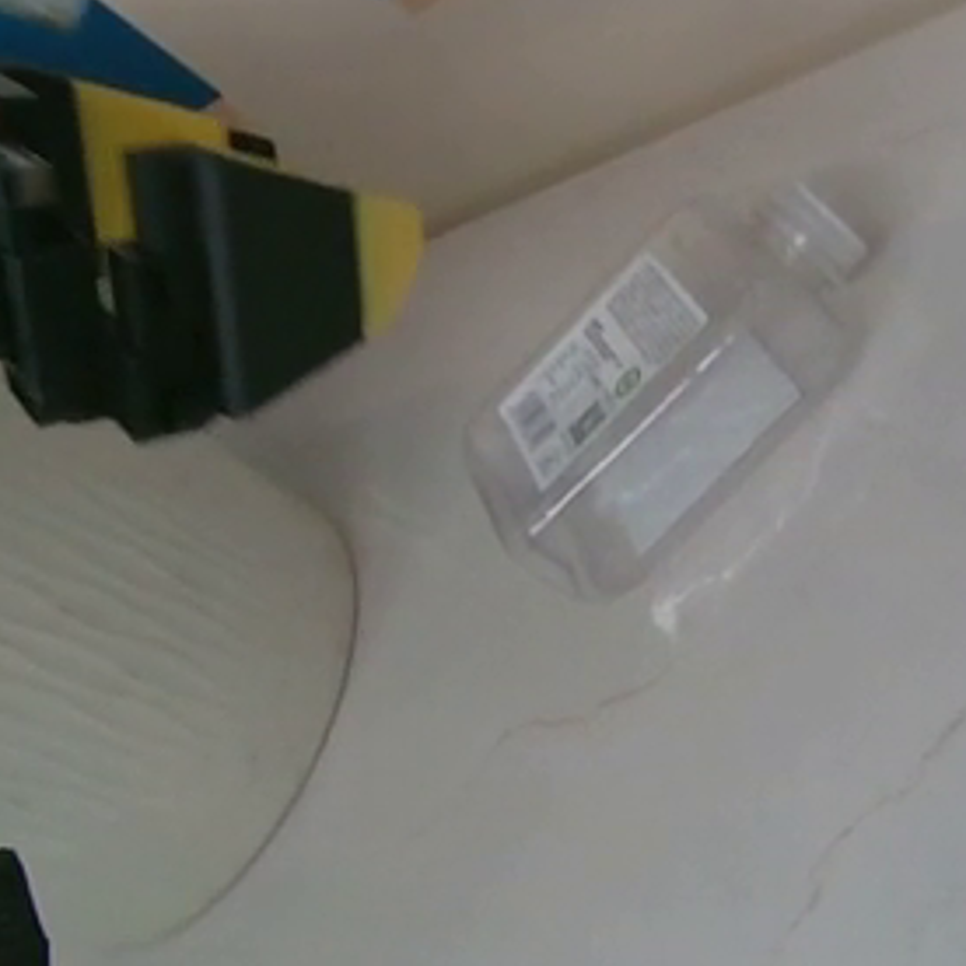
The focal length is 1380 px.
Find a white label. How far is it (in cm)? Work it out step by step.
Position in the image: (645, 313)
Edges: (520, 448), (678, 285)
Size in the image = √((678 − 520)² + (448 − 285)²) = 227 px
Real size ≈ 8.3 cm
Distance = focal length × real size ÷ size in the image = 1380 × 8.3 ÷ 227 = 50.5 cm
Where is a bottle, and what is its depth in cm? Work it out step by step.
Position in the image: (701, 355)
Edges: (510, 549), (838, 214)
Size in the image = √((838 − 510)² + (549 − 214)²) = 469 px
Real size ≈ 16.3 cm
Distance = focal length × real size ÷ size in the image = 1380 × 16.3 ÷ 469 = 48.0 cm
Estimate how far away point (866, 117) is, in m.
0.554
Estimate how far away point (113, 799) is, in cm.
52.6
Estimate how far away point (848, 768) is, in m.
0.405
